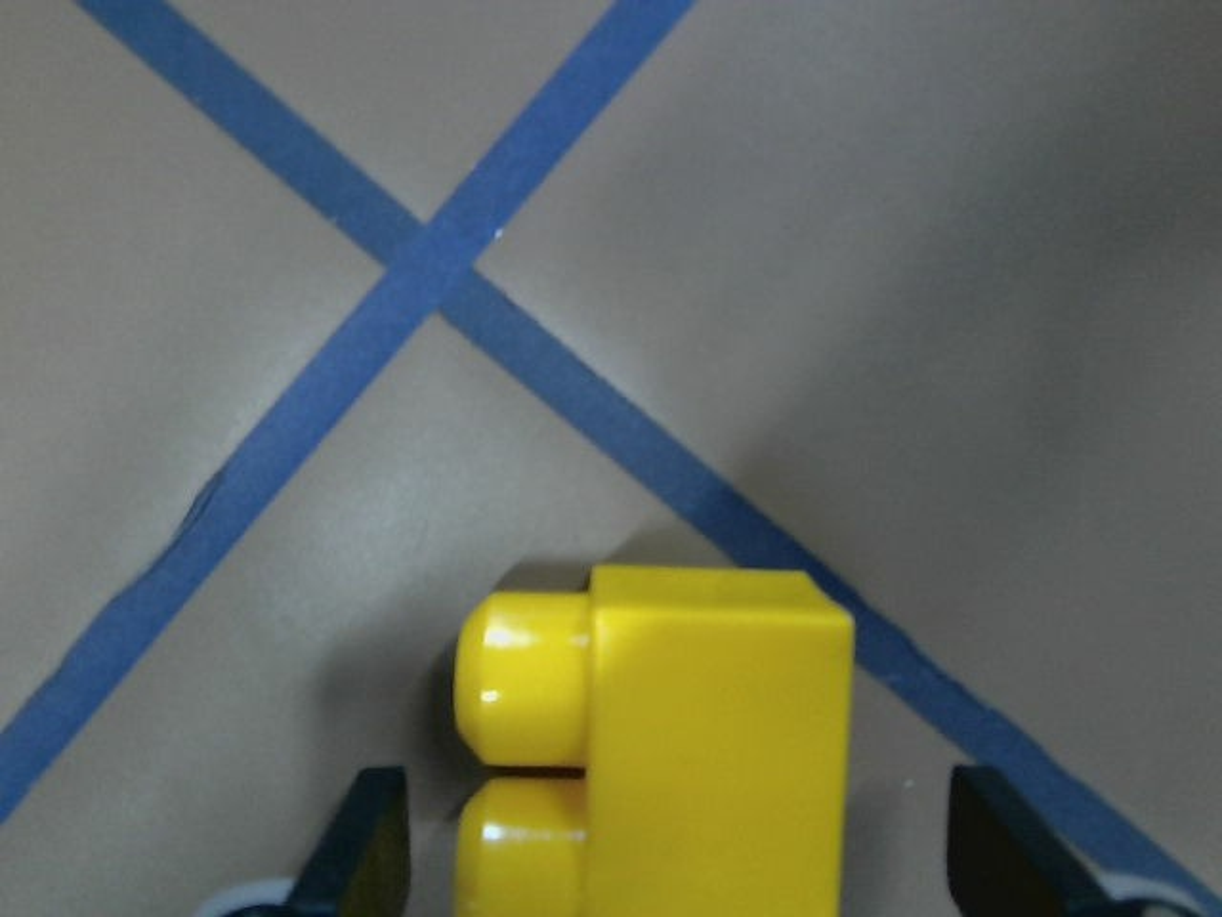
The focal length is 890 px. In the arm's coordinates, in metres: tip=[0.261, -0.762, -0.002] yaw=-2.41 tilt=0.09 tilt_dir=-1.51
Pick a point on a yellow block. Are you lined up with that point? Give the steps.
Yellow block: at (688, 746)
Where the gripper would land: (684, 779)
Gap right in the picture: about -0.002 m
Gap up in the picture: about 0.017 m
Picture right, in the arm's axes = (cos(yaw), sin(yaw)) = (cos(-2.41), sin(-2.41)) = (-0.744, -0.668)
Picture up, in the arm's axes = (-sin(yaw), cos(yaw)) = (0.668, -0.744)
Move = gap right * picture right + gap up * picture up = -0.002 * (-0.744, -0.668) + 0.017 * (0.668, -0.744) = (0.013, -0.011) m
Target = tip + move = (0.261, -0.762) + (0.013, -0.011) = (0.274, -0.773) m
Distance to move = sqrt(0.013^2 + (-0.011)^2) = 0.017 m
Lined up (within 0.02 m)? 0.017 < 0.02, so yes
